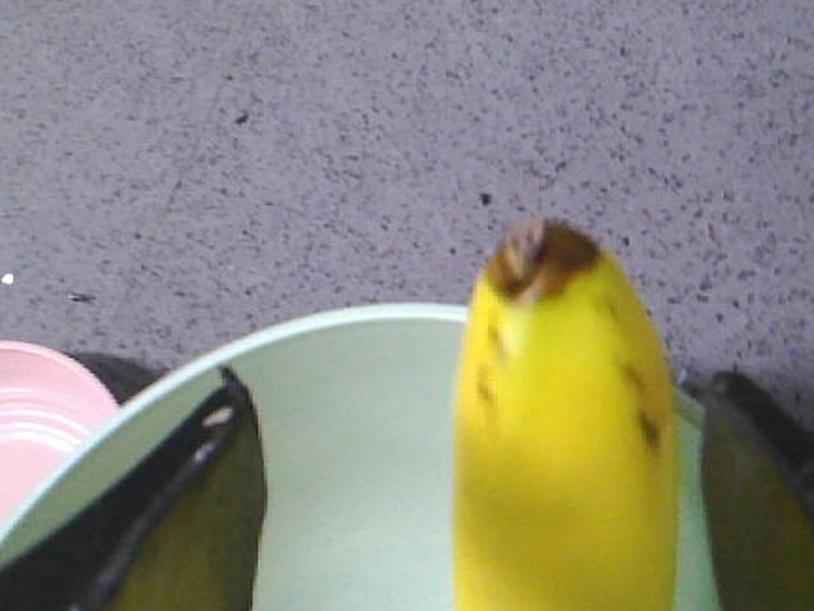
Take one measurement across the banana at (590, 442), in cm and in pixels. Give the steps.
Real size ≈ 2.8 cm
Opposite edges: (456, 440), (675, 444)
Apparent size = √((675 - 456)² + (444 - 440)²) = 219 px
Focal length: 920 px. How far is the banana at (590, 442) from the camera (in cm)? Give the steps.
Distance from the camera = focal length · real size / apparent size = 920 · 2.8 / 219 = 11.8 cm
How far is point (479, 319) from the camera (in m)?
0.119
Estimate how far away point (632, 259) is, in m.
0.287
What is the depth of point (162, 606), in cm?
8.5
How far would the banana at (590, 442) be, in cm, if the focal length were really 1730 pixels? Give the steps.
Distance from the camera = focal length · real size / apparent size = 1730 · 2.8 / 219 = 22.1 cm
